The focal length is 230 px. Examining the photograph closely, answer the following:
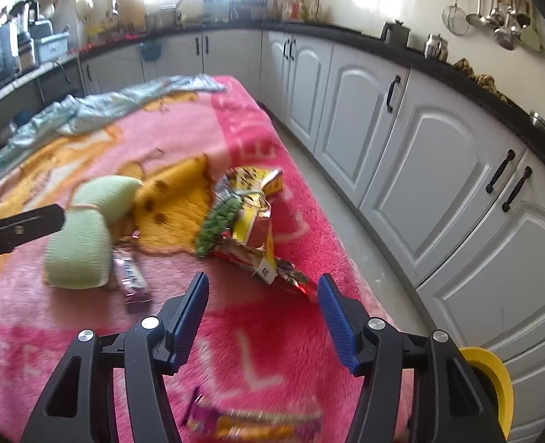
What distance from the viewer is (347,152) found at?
891mm

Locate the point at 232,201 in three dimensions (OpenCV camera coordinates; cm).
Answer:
(-2.6, -1.3, 15.2)

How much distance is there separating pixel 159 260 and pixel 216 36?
1606 mm

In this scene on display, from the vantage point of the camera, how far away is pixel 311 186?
1.145 meters

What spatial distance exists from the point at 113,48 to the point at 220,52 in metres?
0.745

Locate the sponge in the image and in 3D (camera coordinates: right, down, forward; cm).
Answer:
[84,244], at (-15.1, 1.9, 14.0)

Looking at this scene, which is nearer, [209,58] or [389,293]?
[389,293]

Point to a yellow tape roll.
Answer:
(492, 384)

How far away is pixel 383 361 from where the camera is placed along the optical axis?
0.058m

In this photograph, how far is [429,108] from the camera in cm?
46.8

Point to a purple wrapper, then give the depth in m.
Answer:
[133,274], 0.161 m

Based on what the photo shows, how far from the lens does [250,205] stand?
16.0 centimetres

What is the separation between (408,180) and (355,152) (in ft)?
0.902

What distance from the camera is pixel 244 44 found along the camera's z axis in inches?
49.10

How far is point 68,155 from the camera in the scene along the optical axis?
0.925 feet

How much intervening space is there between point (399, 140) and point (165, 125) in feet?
2.131

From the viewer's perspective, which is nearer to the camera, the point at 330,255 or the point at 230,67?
the point at 330,255

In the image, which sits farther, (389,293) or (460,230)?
(389,293)

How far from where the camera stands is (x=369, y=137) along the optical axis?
741mm

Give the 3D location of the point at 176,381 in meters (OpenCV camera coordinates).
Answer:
(-0.064, 0.109, 0.119)
